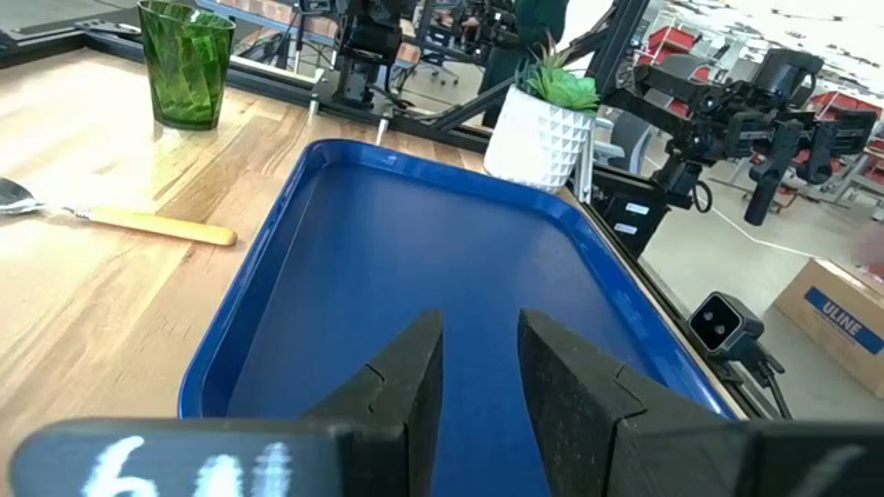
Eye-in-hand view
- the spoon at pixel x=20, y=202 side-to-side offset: left by 306 mm
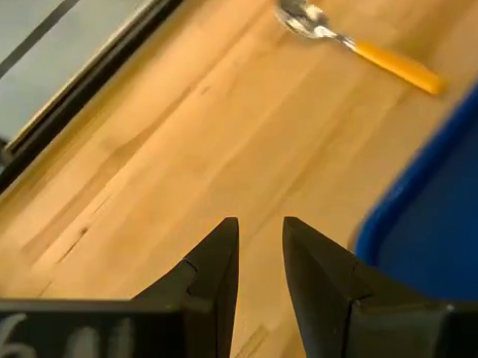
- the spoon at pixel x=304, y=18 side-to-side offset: right by 64 mm
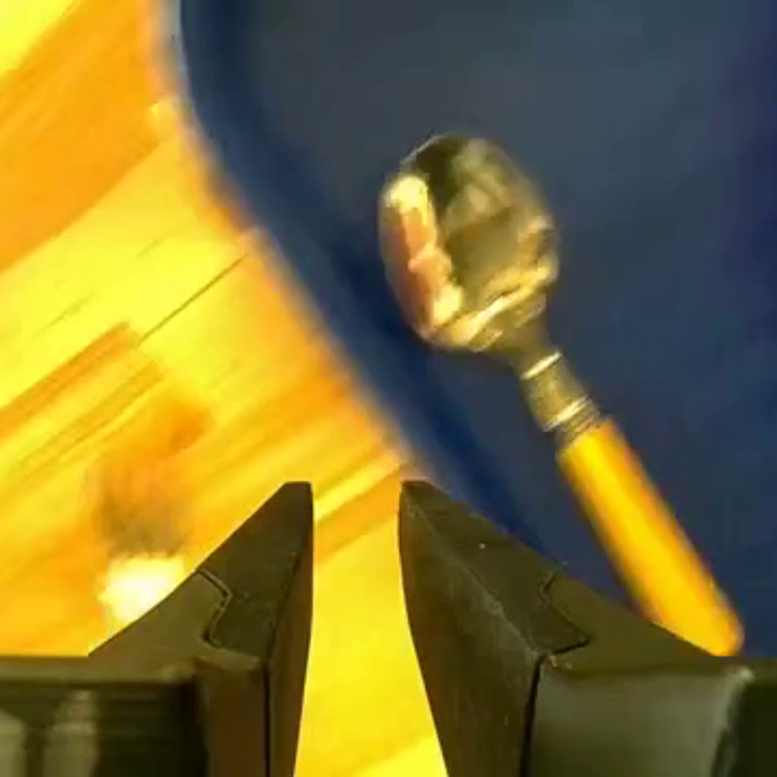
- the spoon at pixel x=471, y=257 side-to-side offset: right by 37 mm
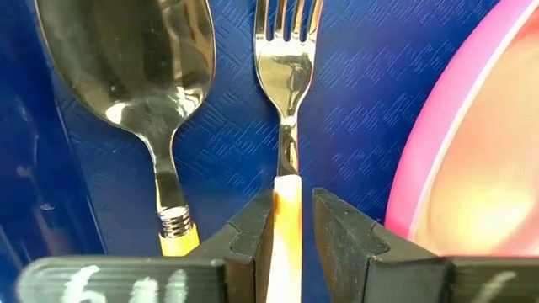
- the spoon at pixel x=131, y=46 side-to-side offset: left by 49 mm
